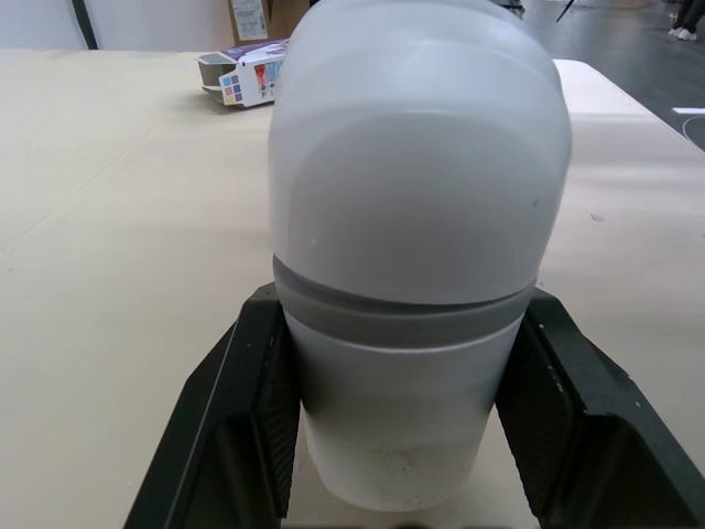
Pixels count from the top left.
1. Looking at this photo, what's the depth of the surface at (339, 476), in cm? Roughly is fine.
Roughly 9 centimetres.
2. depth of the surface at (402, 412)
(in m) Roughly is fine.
Roughly 0.07 metres.
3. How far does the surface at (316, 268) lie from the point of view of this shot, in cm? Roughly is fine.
Roughly 6 centimetres.
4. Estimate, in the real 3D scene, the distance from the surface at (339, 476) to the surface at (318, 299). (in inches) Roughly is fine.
Roughly 2 inches.
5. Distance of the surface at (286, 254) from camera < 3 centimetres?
Nope.
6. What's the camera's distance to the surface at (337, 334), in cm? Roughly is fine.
Roughly 6 centimetres.
